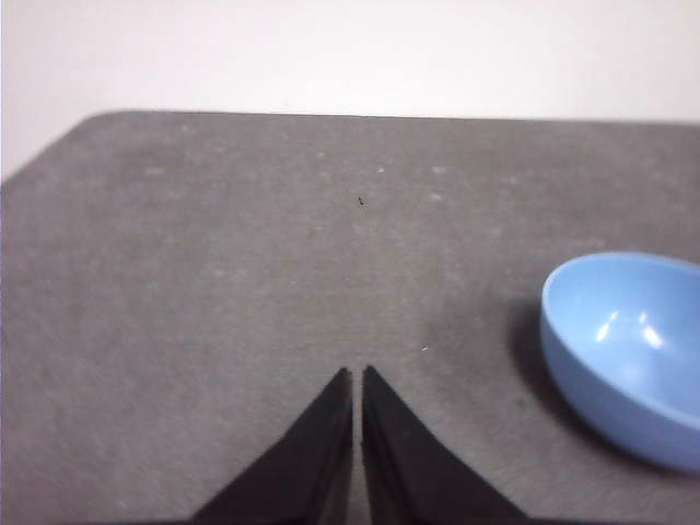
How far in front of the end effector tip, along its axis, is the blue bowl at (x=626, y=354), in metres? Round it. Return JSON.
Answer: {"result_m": 0.15}
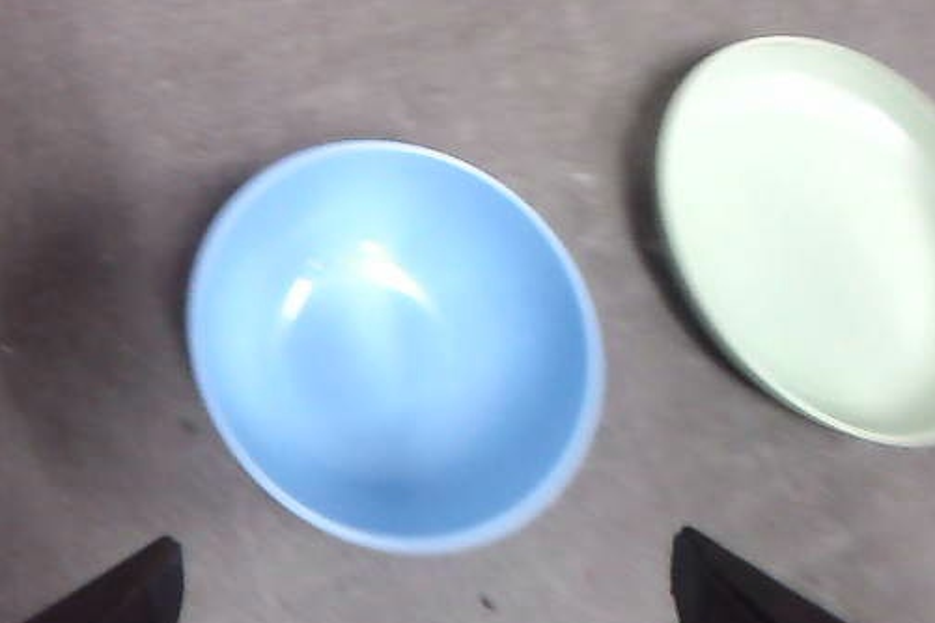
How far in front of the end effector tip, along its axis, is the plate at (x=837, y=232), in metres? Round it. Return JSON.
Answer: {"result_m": 0.31}
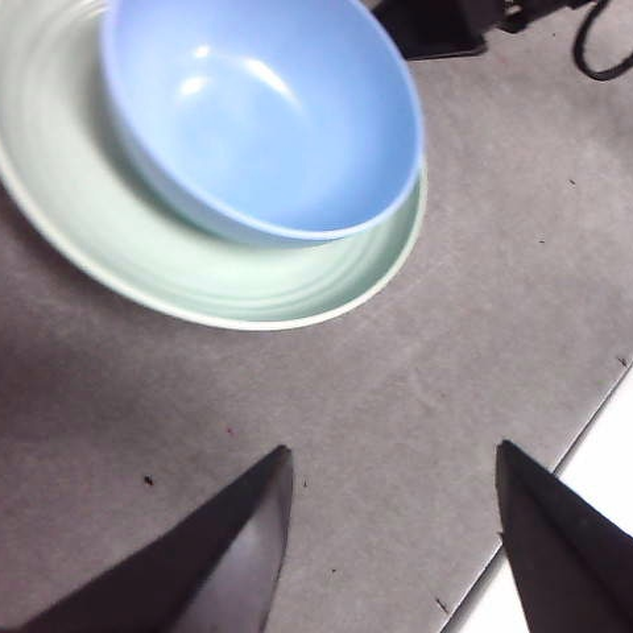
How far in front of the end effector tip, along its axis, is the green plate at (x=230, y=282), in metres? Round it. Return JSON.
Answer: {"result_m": 0.20}
